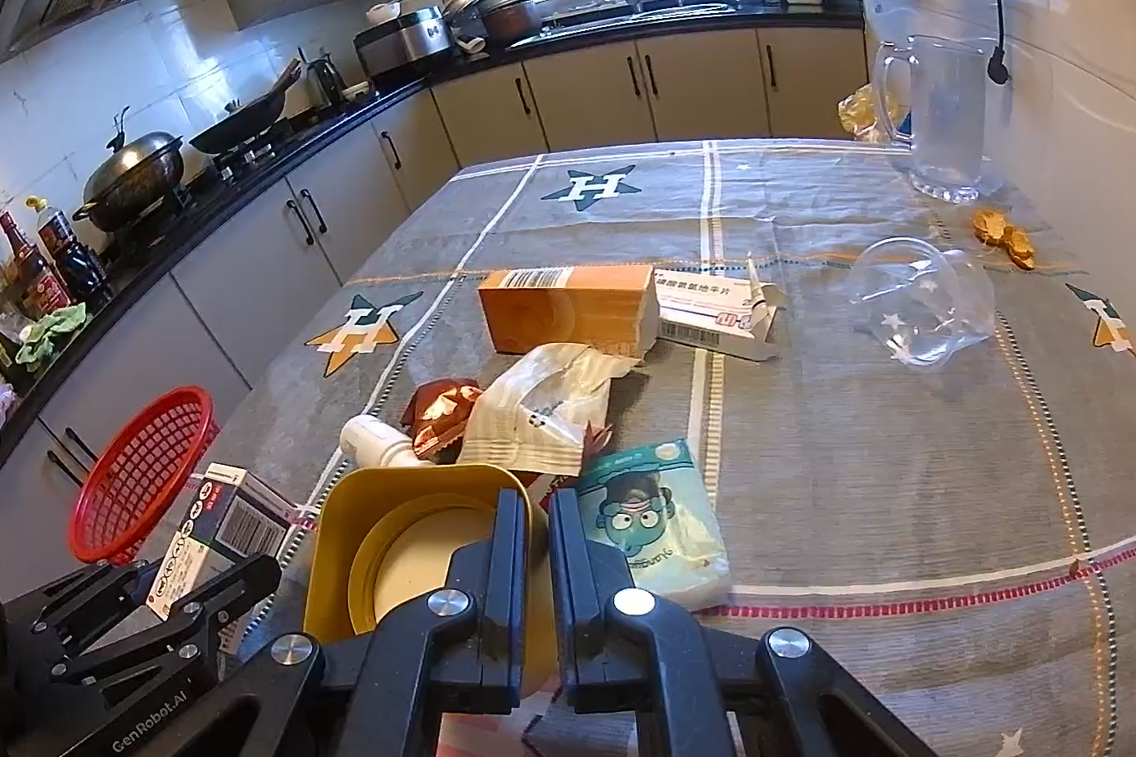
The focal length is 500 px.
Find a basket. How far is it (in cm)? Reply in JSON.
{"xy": [138, 476], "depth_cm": 41.5}
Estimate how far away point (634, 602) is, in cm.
7.6
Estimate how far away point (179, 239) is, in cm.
80.1
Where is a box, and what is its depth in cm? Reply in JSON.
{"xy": [602, 306], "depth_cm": 27.8}
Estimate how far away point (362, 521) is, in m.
0.135
